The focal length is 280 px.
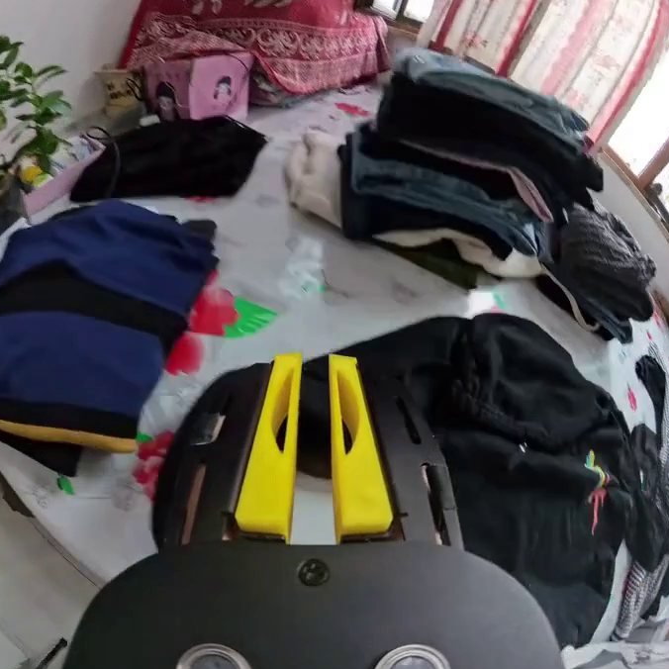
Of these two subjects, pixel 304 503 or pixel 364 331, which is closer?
pixel 304 503

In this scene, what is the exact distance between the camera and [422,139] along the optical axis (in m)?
0.40

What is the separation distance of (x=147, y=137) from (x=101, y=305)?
24.29 inches

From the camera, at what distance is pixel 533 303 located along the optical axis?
645mm

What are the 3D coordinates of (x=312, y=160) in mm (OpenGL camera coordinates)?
(-50, 426, -611)

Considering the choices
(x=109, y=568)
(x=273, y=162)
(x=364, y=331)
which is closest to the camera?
(x=109, y=568)

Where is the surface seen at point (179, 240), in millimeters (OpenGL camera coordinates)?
(-233, 147, -374)

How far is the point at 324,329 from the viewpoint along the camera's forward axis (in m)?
0.45

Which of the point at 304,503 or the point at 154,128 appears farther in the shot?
the point at 154,128

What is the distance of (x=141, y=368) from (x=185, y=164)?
1.662 ft

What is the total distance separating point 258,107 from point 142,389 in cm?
114.3

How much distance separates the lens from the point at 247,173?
589mm

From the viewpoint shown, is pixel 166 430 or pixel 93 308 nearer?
pixel 93 308

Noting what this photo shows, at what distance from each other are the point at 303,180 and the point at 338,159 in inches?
5.55

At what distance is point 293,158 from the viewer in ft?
2.16

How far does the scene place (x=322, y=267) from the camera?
51.4cm

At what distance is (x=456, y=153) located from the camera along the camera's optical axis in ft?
1.33

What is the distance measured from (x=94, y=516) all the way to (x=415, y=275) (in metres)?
0.69

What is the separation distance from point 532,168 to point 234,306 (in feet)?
1.89

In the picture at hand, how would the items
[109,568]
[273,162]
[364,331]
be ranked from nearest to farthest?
[109,568], [364,331], [273,162]

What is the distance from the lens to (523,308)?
620 mm

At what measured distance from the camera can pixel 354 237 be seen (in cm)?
53.3

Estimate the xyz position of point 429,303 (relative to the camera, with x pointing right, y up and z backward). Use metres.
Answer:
(0.188, 0.064, -0.539)
